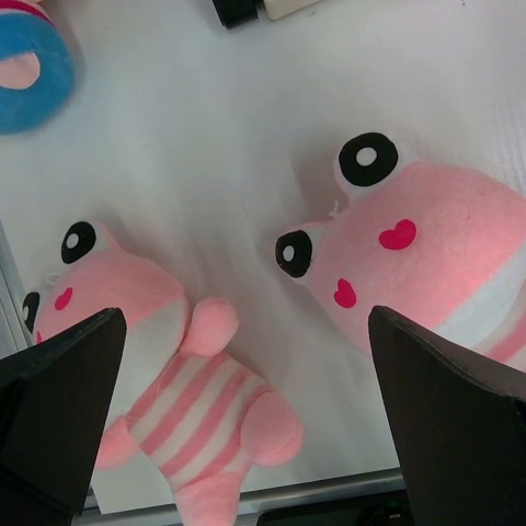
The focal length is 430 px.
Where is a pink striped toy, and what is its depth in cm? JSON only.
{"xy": [189, 408], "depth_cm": 24.6}
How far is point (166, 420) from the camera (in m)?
0.248
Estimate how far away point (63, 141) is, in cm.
31.3
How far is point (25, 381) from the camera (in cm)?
8.6
